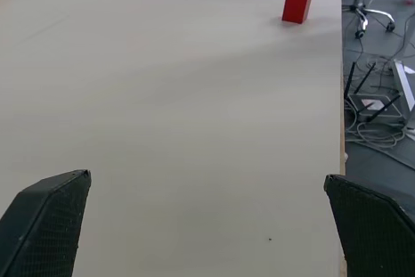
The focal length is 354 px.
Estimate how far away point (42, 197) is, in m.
0.07
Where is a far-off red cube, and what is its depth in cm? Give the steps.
Pixel: (297, 5)
Edges: (284, 3), (309, 8)
Apparent size = sqrt((309 - 284)^2 + (8 - 3)^2) = 25 px
Actual size: about 3.8 cm
Distance from the camera = focal length * actual size / apparent size = 354 * 3.8 / 25 = 53.8 cm
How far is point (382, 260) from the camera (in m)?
0.07
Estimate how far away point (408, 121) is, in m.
1.54
